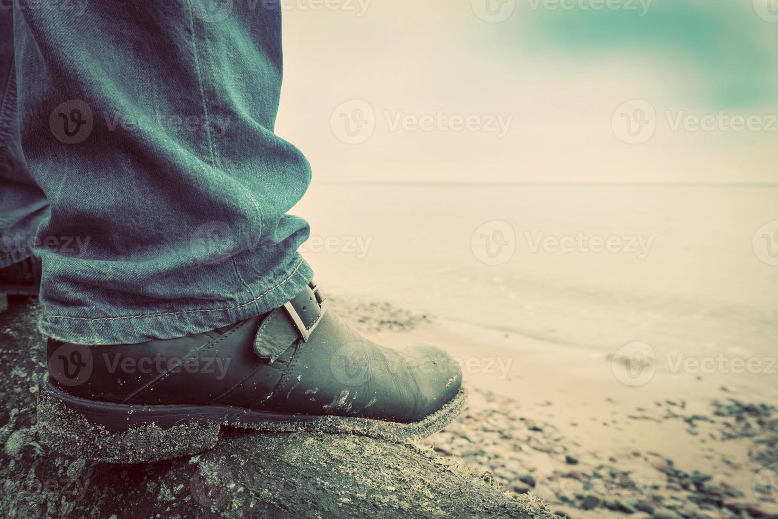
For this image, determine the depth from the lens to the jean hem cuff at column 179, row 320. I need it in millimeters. Approximately 356 mm.
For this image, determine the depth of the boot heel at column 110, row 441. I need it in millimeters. Approximately 358 mm.
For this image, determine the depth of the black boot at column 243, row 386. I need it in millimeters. Approximately 385 mm.
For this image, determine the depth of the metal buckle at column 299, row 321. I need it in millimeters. Approximately 400 mm.
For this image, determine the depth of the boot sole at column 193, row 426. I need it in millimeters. Approximately 374 mm.
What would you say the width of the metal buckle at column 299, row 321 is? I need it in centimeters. Best guess: 3 cm.
